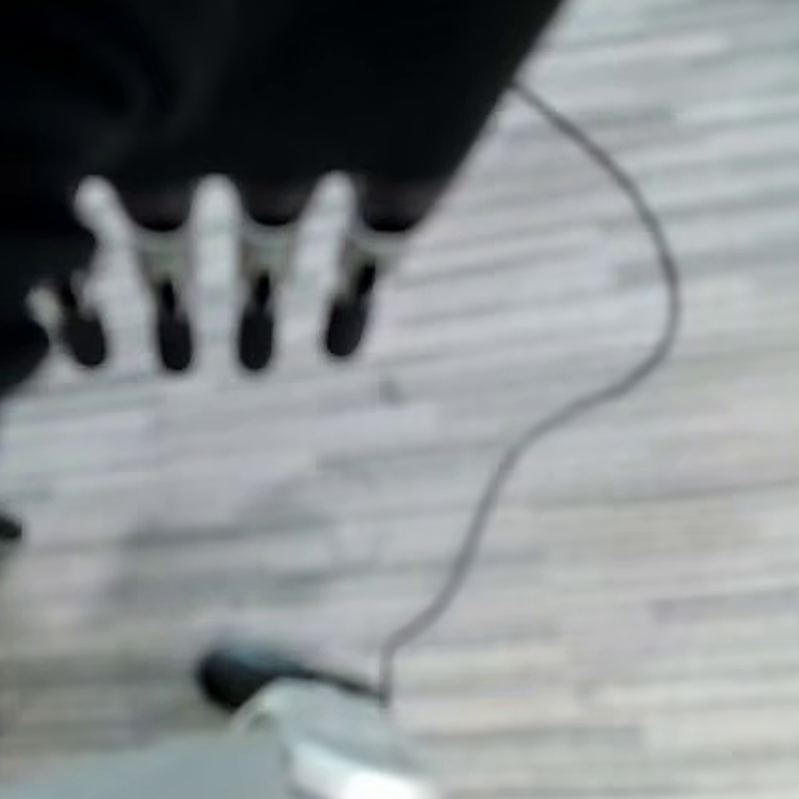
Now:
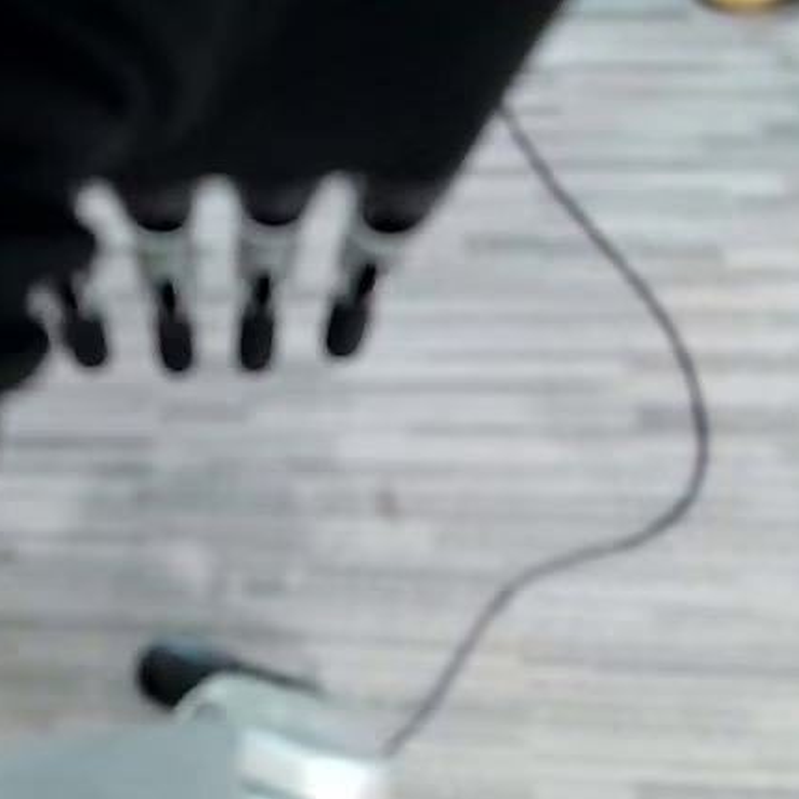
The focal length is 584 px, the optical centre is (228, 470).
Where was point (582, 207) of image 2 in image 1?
[533, 95]
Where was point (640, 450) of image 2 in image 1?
[618, 305]
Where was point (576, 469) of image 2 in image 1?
[562, 332]
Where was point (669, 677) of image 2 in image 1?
[674, 501]
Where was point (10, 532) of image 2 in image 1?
[48, 479]
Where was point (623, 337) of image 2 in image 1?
[588, 206]
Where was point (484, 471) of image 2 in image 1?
[476, 349]
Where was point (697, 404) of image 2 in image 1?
[667, 254]
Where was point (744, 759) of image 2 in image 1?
[754, 561]
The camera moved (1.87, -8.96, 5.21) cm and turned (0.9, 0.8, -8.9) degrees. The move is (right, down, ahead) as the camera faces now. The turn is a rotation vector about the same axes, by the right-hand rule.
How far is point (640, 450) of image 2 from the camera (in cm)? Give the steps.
Match in image 1: (618, 305)
Lens distortion: small
With the camera's turn undone = (618, 305) rotated by (-0.9, -0.8, 8.9) degrees = (625, 377)
Disparity in y = 377 - 450 = -73 px
Pixels from centre = 377 - 470 = -93 px
Depth = (focal length × move down - pixels from centre × move ahead) / disparity = (584 × (-8.96) - (-93) × 5.21) / (-73) = (-5232.64 - (-484.53)) / (-73) = -4748.11 / (-73) = 65.0 cm
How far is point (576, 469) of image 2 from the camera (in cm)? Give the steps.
Match in image 1: (562, 332)
Lens distortion: small
With the camera's turn undone = (562, 332) rotated by (-0.9, -0.8, 8.9) degrees = (567, 395)
Disparity in y = 395 - 469 = -74 px
Pixels from centre = 395 - 470 = -75 px
Depth = (focal length × move down - pixels from centre × move ahead) / disparity = (584 × (-8.96) - (-75) × 5.21) / (-74) = (-5232.64 - (-390.75)) / (-74) = -4841.89 / (-74) = 65.4 cm
